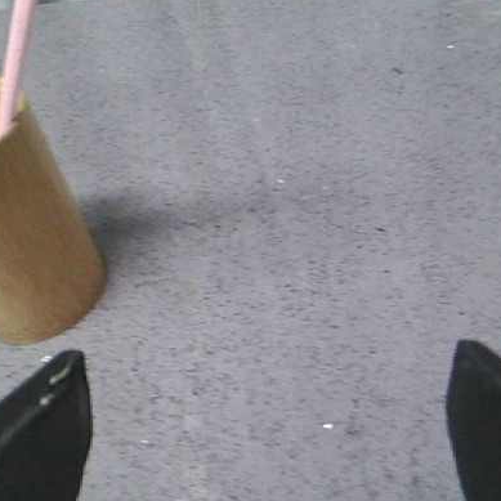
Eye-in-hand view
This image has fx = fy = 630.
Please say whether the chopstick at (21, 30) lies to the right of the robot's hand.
No.
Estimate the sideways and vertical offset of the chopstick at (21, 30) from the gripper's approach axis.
10.4 cm left, then 5.2 cm up.
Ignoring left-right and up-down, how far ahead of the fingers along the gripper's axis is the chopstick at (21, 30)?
17.0 cm.
